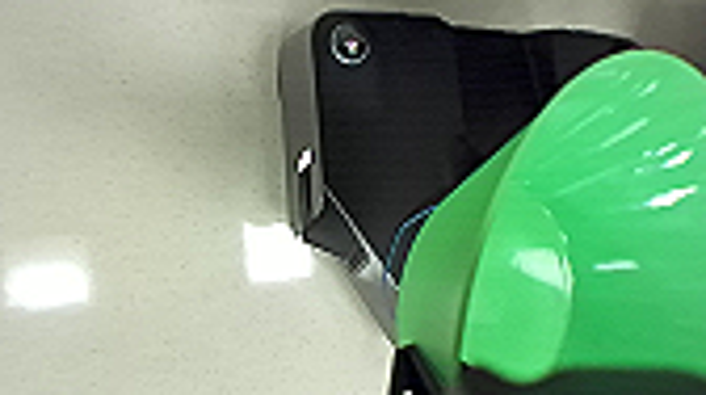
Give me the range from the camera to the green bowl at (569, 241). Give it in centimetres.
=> 19.4
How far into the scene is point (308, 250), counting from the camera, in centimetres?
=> 83.0
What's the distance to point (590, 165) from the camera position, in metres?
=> 0.181
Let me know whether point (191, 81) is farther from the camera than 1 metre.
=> no
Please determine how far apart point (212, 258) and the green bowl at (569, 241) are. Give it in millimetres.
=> 711
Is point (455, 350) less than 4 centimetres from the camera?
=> no
